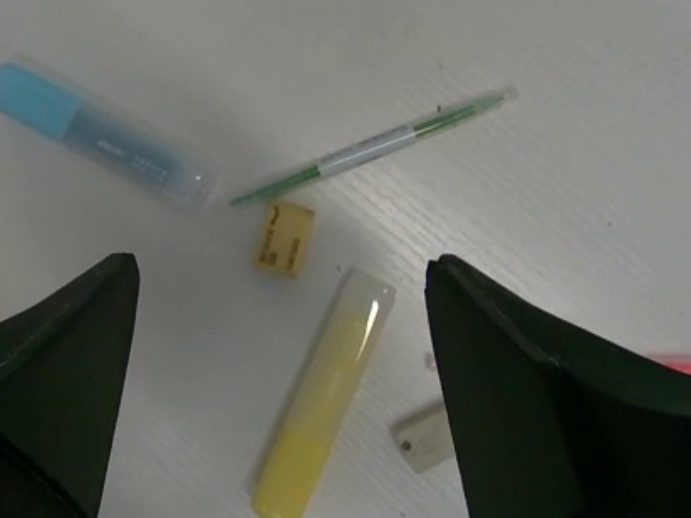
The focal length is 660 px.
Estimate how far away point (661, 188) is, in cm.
30.7
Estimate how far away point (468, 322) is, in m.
0.117
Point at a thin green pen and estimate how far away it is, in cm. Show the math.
Location: (398, 139)
Edges: (232, 204), (516, 91)
Apparent size = √((516 - 232)² + (204 - 91)²) = 306 px
Physical size ≈ 14.6 cm
Depth = focal length · physical size / apparent size = 660 · 14.6 / 306 = 31.5 cm
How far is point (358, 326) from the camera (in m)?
0.307
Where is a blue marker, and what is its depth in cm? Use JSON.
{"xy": [96, 131], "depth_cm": 31.4}
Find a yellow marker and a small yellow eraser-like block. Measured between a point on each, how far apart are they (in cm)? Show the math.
Yellow marker: at (311, 424), depth ≈ 29.8 cm
Small yellow eraser-like block: at (289, 223), depth ≈ 30.4 cm
Difference in the image plane ≈ 9.1 cm
Depth difference = 30.4 - 29.8 = 0.6 cm
Straight-line distance = √(difference in the image plane² + depth difference²) = √(9.1² + 0.6²) = 9.1 cm
